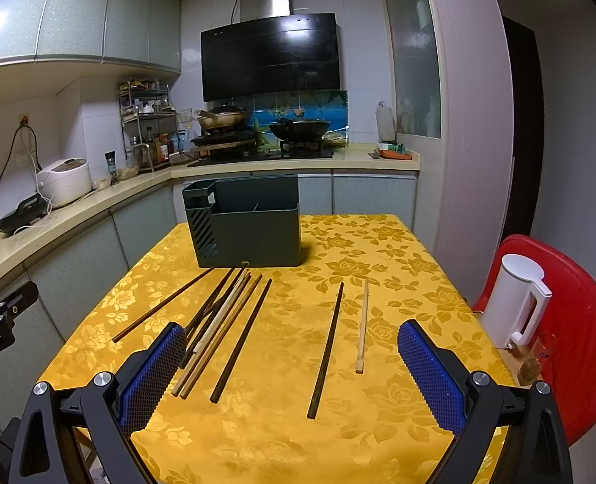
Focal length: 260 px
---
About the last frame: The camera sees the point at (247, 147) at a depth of 1.349 m.
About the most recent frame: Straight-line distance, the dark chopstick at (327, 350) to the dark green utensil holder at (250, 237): 0.250 m.
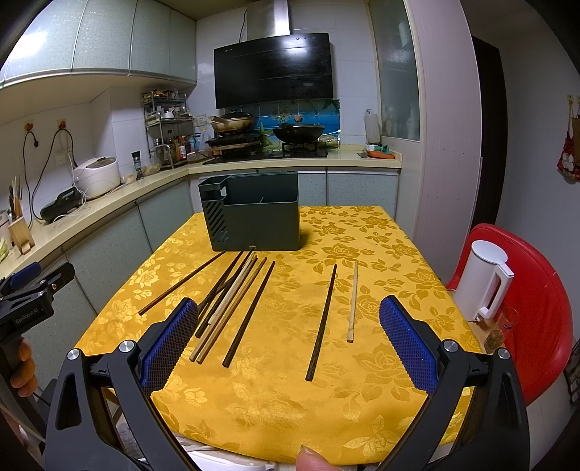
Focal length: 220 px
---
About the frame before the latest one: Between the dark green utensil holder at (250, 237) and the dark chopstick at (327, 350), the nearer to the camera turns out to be the dark chopstick.
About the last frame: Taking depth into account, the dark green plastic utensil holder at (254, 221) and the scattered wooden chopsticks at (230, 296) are 0.172 m apart.
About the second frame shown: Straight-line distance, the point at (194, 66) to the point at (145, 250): 1.502 m.
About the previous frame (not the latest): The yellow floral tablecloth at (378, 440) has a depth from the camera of 0.182 m.
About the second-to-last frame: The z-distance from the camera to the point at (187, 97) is 1.494 m.
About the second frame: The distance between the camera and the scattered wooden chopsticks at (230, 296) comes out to 0.356 m.
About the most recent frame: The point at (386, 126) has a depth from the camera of 1.212 m.
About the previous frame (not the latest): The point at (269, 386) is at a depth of 0.253 m.
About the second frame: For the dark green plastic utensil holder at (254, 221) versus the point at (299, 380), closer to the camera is the point at (299, 380).
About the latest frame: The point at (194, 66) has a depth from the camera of 1.288 m.
